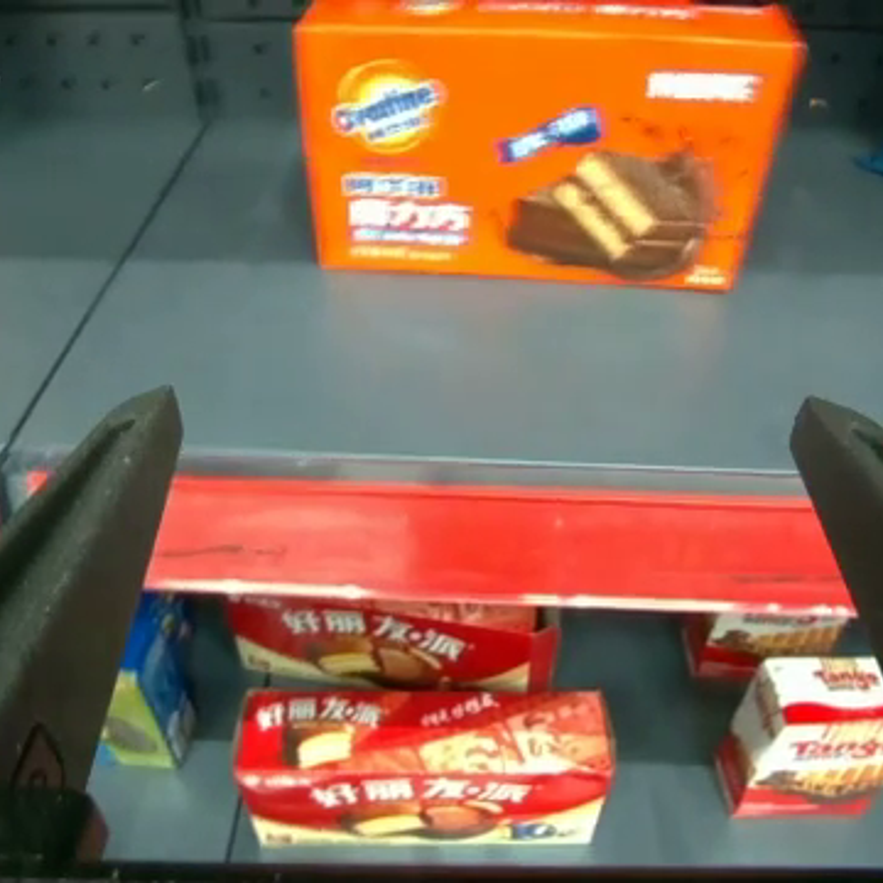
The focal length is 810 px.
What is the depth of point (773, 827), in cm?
56.3
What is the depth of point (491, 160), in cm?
30.5
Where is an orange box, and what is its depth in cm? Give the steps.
Position in the image: (540, 133)
Edges: (302, 122), (772, 150)
Size in the image = √((772 − 302)² + (150 − 122)²) = 471 px
Actual size ≈ 17.3 cm
Distance = focal length × actual size / size in the image = 810 × 17.3 / 471 = 29.8 cm
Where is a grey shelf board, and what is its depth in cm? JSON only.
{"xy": [371, 376], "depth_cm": 29.4}
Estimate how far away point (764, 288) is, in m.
0.335
